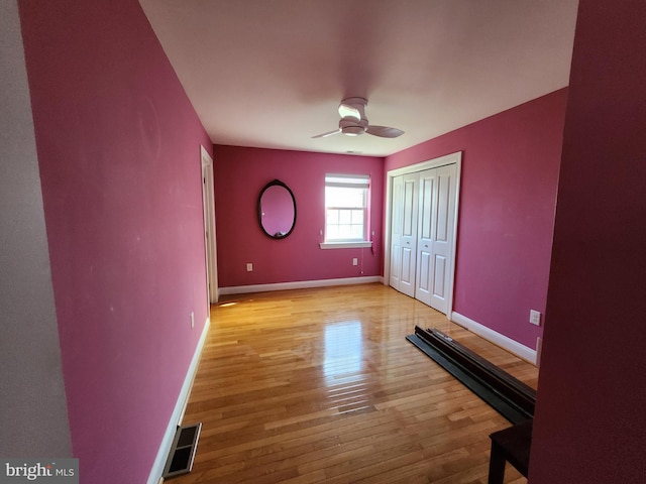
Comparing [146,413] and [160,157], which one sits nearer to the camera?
[146,413]

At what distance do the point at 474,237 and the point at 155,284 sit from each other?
10.2 ft

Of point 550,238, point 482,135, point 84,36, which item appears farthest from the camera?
point 482,135

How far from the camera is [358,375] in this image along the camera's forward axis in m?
2.21

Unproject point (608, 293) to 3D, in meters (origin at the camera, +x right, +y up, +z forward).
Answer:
(0.66, -0.12, 0.61)

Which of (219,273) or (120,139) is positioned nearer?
(120,139)

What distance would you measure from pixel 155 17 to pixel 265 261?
3397 millimetres

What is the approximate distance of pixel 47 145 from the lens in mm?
665

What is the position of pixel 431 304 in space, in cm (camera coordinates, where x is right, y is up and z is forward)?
(154, -88, 378)

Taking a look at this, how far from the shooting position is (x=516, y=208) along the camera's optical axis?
2.56 m

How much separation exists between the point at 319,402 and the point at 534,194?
2543 mm

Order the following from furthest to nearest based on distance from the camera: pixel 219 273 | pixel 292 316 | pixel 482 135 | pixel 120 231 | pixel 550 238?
pixel 219 273 → pixel 292 316 → pixel 482 135 → pixel 550 238 → pixel 120 231

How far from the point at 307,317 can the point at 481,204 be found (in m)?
2.43

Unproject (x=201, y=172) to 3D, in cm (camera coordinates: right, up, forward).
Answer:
(-134, 76, 292)

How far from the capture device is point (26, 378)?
0.58m

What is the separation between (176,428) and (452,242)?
3.26m

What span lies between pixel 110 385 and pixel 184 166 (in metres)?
1.72

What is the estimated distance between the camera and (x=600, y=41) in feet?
2.00

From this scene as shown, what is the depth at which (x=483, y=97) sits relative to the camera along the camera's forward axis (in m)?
2.31

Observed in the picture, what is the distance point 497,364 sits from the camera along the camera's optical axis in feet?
7.88

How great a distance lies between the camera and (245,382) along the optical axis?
2123mm

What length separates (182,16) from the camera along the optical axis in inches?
54.1

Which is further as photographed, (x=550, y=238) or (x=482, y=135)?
(x=482, y=135)
